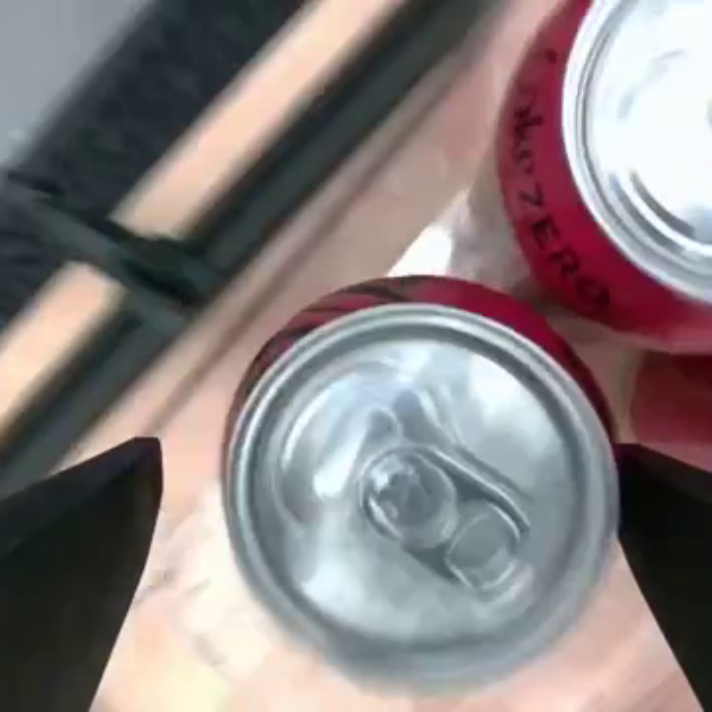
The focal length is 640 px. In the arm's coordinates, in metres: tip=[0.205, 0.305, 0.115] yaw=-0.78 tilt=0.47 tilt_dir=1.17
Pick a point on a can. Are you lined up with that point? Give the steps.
Can: at (424, 487)
Spot straight below the gripper: (389, 475)
Gap right in the picture ≈ 0.006 m
Gap up in the picture ≈ 0.001 m
Picture right, in the arm's axes = (cos(yaw), sin(yaw)) = (cos(-0.78), sin(-0.78)) = (0.711, -0.703)
Picture up, in the arm's axes = (-sin(yaw), cos(yaw)) = (0.703, 0.711)
Move = gap right × picture right + gap up × picture up = 0.006 × (0.711, -0.703) + 0.001 × (0.703, 0.711) = (0.005, -0.004) m
Goal = tip + move = (0.205, 0.305) + (0.005, -0.004) = (0.210, 0.301) m
Length of the move = √(0.005² + (-0.004)²) = 0.006 m
Lined up (within 0.02 m)? 0.006 < 0.02, so yes
